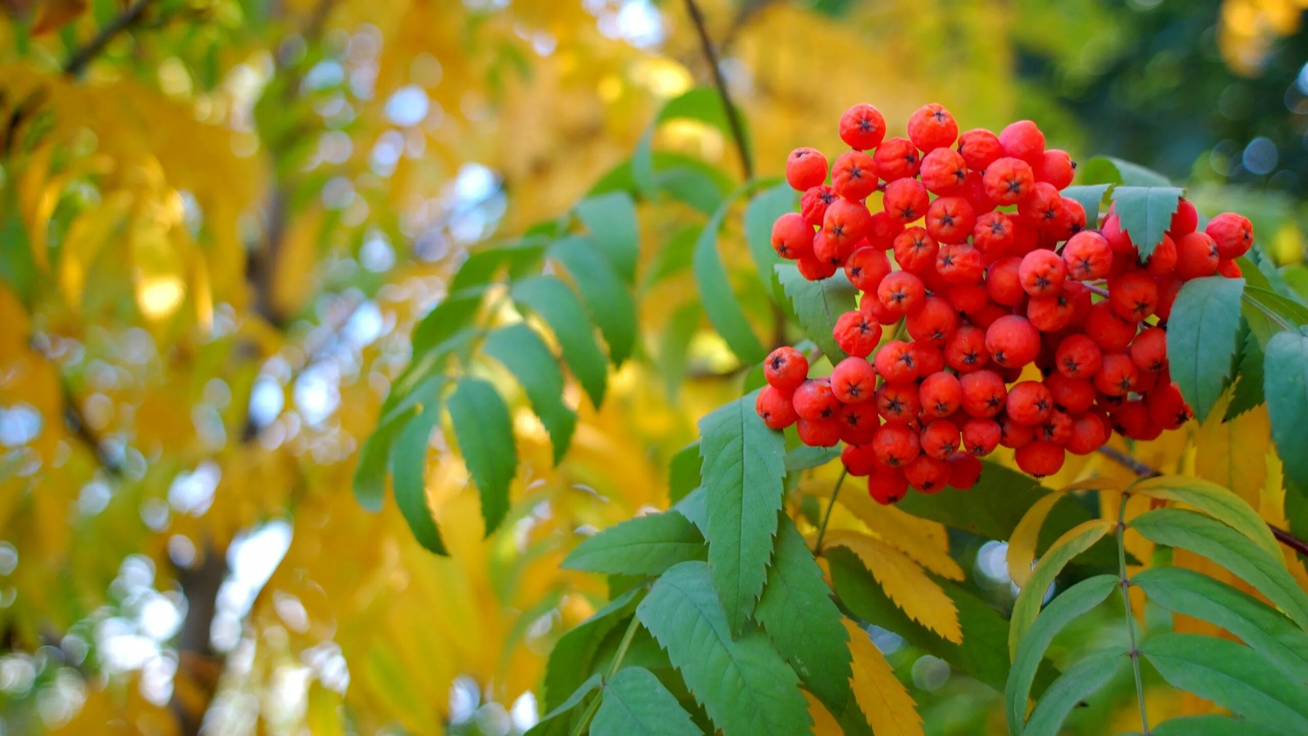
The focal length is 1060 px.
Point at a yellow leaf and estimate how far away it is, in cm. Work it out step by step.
Pixel: (904, 583)
Opposite edges: (836, 529), (961, 634)
Span in the image = sqrt((961 - 836)^2 + (634 - 529)^2) = 163 px
Actual span ≈ 3.5 cm
Depth = focal length * actual span / span in the image = 1060 * 3.5 / 163 = 22.8 cm
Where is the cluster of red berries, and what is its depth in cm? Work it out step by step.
Pixel: (980, 305)
Opposite edges: (780, 254), (1239, 274)
Span in the image = sqrt((1239 - 780)^2 + (274 - 254)^2) = 459 px
Actual span ≈ 9.2 cm
Depth = focal length * actual span / span in the image = 1060 * 9.2 / 459 = 21.2 cm
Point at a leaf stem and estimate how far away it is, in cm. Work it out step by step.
Pixel: (830, 510)
Opposite edges: (814, 554), (846, 468)
Span in the image = sqrt((846 - 814)^2 + (554 - 468)^2) = 92 px
Actual span ≈ 2.1 cm
Depth = focal length * actual span / span in the image = 1060 * 2.1 / 92 = 24.2 cm
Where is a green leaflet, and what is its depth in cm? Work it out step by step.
Pixel: (739, 502)
Opposite edges: (739, 633), (742, 397)
Span in the image = sqrt((742 - 739)^2 + (633 - 397)^2) = 236 px
Actual span ≈ 4.6 cm
Depth = focal length * actual span / span in the image = 1060 * 4.6 / 236 = 20.7 cm
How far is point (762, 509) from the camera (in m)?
0.205
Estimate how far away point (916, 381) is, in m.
0.216
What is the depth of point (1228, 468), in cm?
24.0
